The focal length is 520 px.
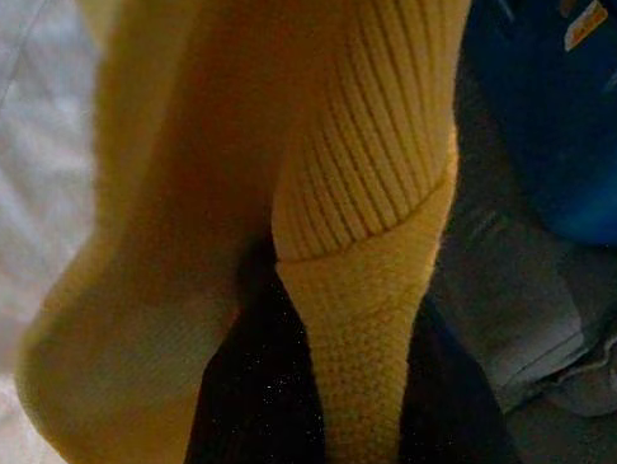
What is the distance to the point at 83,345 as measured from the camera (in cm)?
8.7

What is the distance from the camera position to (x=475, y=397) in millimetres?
61

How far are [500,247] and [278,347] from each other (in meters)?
0.537

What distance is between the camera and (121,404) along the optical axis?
0.092 metres

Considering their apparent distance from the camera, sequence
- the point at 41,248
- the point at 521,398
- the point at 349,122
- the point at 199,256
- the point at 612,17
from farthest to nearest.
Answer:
the point at 521,398 > the point at 612,17 > the point at 41,248 > the point at 199,256 > the point at 349,122

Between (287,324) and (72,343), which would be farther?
(72,343)

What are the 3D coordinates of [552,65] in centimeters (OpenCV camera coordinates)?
(22.8, -15.5, 49.3)

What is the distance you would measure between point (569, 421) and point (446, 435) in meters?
0.538

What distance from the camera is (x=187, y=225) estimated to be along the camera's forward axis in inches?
3.20

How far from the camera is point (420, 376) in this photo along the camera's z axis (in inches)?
2.37

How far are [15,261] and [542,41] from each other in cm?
51.0

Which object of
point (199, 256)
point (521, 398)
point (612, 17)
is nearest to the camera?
point (199, 256)

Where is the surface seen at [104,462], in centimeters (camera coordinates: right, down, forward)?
(-3.9, 4.4, 9.5)

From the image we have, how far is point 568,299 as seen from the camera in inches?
18.59

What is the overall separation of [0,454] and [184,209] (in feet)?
0.710

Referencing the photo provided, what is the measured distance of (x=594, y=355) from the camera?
17.84 inches

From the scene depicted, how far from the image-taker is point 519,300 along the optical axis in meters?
0.517

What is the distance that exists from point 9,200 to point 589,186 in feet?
1.426

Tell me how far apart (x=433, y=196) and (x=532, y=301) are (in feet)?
1.622

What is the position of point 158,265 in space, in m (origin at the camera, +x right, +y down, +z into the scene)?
(-0.025, 0.005, 0.084)

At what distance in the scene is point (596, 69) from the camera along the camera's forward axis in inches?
17.34

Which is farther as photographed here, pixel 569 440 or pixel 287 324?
pixel 569 440
